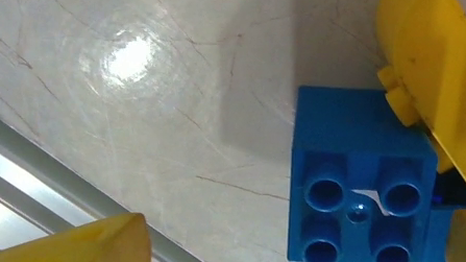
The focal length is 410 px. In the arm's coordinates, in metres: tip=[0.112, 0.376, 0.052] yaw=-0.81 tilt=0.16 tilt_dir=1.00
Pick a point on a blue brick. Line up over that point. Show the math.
Blue brick: pixel (359, 189)
Spot straight below the gripper: (298, 225)
Gap right in the picture ≈ 0.013 m
Gap up in the picture ≈ 0.011 m
Picture right, in the arm's axes = (cos(yaw), sin(yaw)) = (cos(-0.81), sin(-0.81)) = (0.689, -0.724)
Picture up, in the arm's axes = (-sin(yaw), cos(yaw)) = (0.724, 0.689)
Move = gap right · picture right + gap up · picture up = 0.013 · (0.689, -0.724) + 0.011 · (0.724, 0.689) = (0.017, -0.002) m
Target = tip + move = (0.112, 0.376) + (0.017, -0.002) = (0.129, 0.374) m
Length of the move = √(0.017² + (-0.002)²) = 0.017 m
Already lined up (within 0.02 m)? 0.017 < 0.02, so yes
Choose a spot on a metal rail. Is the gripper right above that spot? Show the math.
Metal rail: pixel (67, 193)
Spot straight below the gripper: (298, 225)
Gap right in the picture ≈ -0.082 m
Gap up in the picture ≈ -0.018 m (measured in the arm's xy plane; from this camera angle, the point appears above the landing spot)
Picture right, in the arm's axes = (cos(yaw), sin(yaw)) = (cos(-0.81), sin(-0.81)) = (0.689, -0.724)
Picture up, in the arm's axes = (-sin(yaw), cos(yaw)) = (0.724, 0.689)
Move = gap right · picture right + gap up · picture up = -0.082 · (0.689, -0.724) + (-0.018) · (0.724, 0.689) = (-0.070, 0.047) m
Target = tip + move = (0.112, 0.376) + (-0.070, 0.047) = (0.042, 0.423) m
Length of the move = √((-0.070)² + 0.047²) = 0.084 m
Lined up (within 0.02 m)? 0.084 ≥ 0.02, so no
